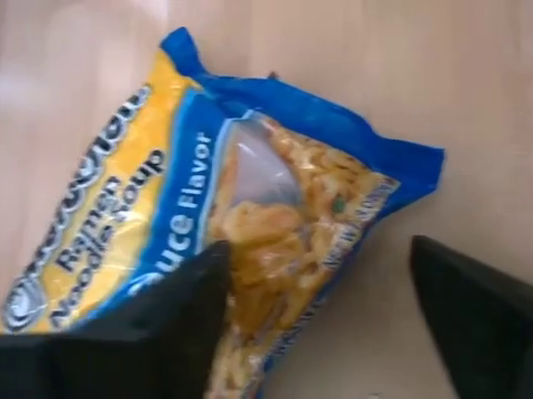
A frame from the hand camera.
gripper has to go left to reach the blue-and-yellow noodle packet at (228, 159)? (yes/no)
=> Yes.
